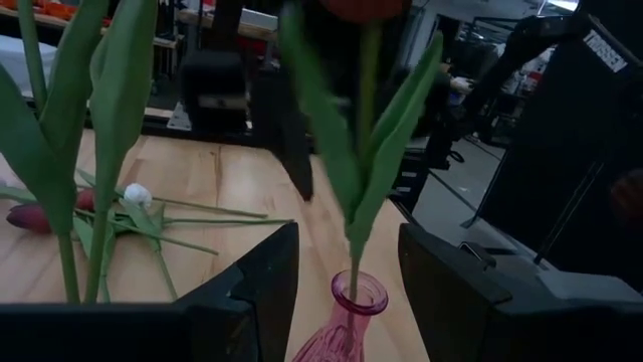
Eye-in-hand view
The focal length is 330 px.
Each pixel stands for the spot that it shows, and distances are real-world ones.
**Question:** Report the point-to-point distance between point (66, 87) and point (30, 53).
**Answer:** Around 0.6 in.

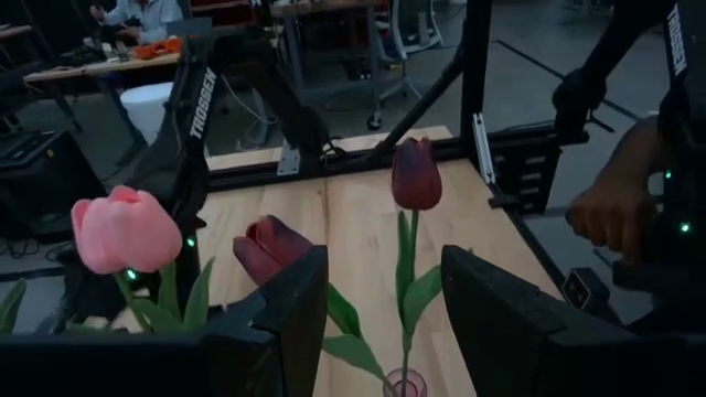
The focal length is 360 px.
**Question:** Report the point-to-point distance between point (594, 325) and point (54, 29).
**Answer:** Around 203.8 in.

